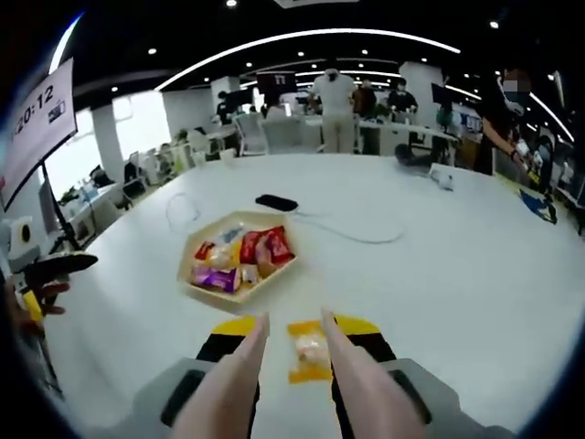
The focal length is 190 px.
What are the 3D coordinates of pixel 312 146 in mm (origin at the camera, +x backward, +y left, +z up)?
(-1612, -142, 704)

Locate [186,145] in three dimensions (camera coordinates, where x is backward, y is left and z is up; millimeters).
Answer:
(-3084, 2131, 1559)

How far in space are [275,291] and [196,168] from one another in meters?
0.949

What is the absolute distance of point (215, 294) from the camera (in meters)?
0.220

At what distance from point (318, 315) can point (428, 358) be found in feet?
0.488

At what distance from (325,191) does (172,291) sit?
0.420 m

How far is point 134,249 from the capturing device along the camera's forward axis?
364 millimetres

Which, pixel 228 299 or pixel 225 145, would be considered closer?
pixel 228 299

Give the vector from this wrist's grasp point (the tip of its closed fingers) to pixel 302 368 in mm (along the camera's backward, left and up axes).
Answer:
(-32, 5, -90)

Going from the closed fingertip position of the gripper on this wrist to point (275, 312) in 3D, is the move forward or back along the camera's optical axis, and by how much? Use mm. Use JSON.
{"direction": "forward", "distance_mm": 98}

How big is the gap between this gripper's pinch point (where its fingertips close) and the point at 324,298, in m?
0.119

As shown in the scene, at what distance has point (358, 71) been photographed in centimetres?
431.5

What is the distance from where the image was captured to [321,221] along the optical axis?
1.261 ft

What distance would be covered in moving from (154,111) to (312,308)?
5948mm

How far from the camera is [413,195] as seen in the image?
1.472ft

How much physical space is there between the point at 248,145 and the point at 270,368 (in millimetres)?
2354

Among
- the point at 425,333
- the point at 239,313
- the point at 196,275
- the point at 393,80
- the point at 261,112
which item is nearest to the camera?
the point at 425,333

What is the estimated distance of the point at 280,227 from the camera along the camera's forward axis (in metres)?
0.354

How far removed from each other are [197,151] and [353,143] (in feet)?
8.812

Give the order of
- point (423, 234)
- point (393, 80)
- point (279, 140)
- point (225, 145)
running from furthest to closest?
point (393, 80) > point (225, 145) > point (279, 140) > point (423, 234)

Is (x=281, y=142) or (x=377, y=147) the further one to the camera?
(x=377, y=147)

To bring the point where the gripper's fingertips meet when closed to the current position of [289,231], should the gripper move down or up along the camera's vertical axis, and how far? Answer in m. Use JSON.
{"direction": "up", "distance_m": 0.046}

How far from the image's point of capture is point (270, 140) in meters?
1.650

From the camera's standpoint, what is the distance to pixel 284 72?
2.157 meters

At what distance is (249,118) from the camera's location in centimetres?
191.8

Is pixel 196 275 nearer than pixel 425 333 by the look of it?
No

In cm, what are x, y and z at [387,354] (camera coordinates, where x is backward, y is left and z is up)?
(-6.2, -3.9, -5.4)
